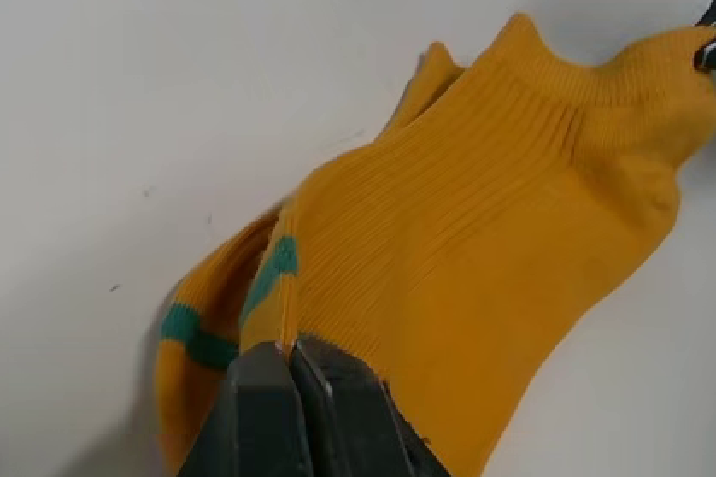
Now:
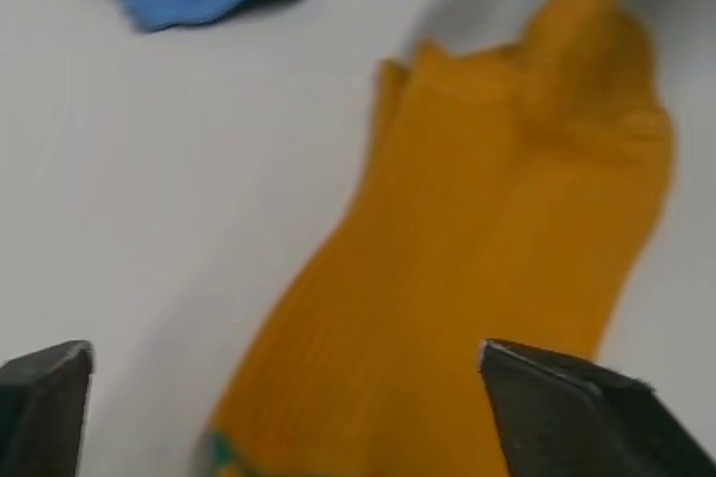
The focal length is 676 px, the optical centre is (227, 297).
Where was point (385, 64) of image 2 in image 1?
[438, 48]
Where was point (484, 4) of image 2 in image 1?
hidden
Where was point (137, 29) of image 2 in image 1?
out of view
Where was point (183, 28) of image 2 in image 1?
out of view
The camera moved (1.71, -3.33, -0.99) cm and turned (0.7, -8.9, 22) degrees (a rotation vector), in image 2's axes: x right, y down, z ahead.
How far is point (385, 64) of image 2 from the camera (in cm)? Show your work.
Match in image 1: (438, 48)
Lens distortion: small
Without the rotation = (438, 48) rotated by (-0.7, 8.9, -22) degrees = (440, -39)
Shift in y = -39 − 64 = -103 px
Pixels from centre = -39 − 297 = -336 px
Depth = (focal length × move down − pixels from centre × move ahead) ÷ shift = (676 × (-3.33) − (-336) × (-0.99)) ÷ (-103) = (-2251.08 − 332.64) ÷ (-103) = -2583.72 ÷ (-103) = 25.1 cm
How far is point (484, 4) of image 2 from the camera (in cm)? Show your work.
Match in image 1: hidden, so can't triangulate
Estimated depth ≈ 28.0 cm
